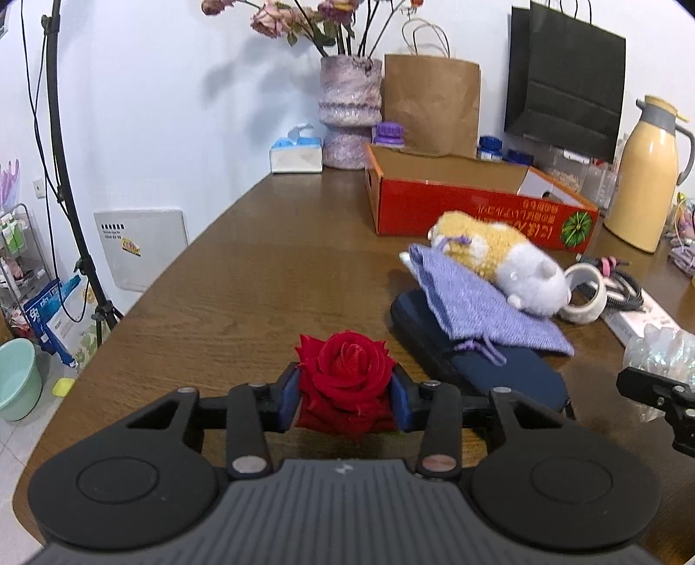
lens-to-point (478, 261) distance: 25.7 cm
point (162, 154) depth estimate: 76.1 cm
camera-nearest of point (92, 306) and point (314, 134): point (314, 134)
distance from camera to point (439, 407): 8.7 cm
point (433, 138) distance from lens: 60.7 cm
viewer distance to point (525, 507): 4.1 cm
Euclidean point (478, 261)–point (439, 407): 19.9 cm
